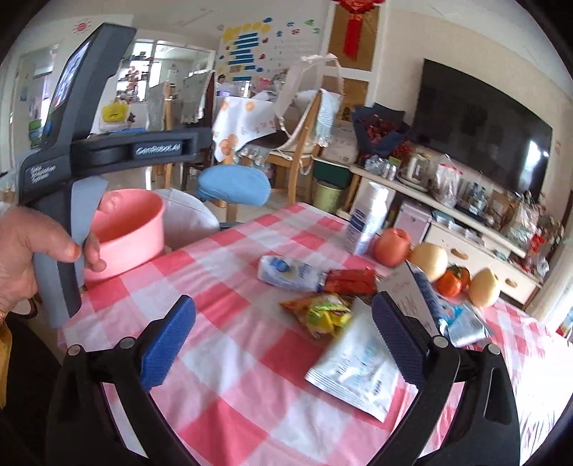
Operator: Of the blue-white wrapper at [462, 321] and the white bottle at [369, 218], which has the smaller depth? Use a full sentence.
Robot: The nearer to the camera, of the blue-white wrapper at [462, 321] and the white bottle at [369, 218], is the blue-white wrapper.
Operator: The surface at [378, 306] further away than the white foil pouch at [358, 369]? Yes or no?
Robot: no
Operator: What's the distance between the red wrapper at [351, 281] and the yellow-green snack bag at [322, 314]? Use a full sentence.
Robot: The real-world distance between the red wrapper at [351, 281] and the yellow-green snack bag at [322, 314] is approximately 3.9 inches.
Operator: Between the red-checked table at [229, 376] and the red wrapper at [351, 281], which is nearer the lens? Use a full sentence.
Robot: Of the red-checked table at [229, 376] and the red wrapper at [351, 281], the one nearer the lens is the red-checked table.
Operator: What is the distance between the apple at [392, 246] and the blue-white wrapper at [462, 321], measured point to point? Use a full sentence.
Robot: Measured in 3D, the distance from the apple at [392, 246] to the blue-white wrapper at [462, 321] is 7.4 inches.
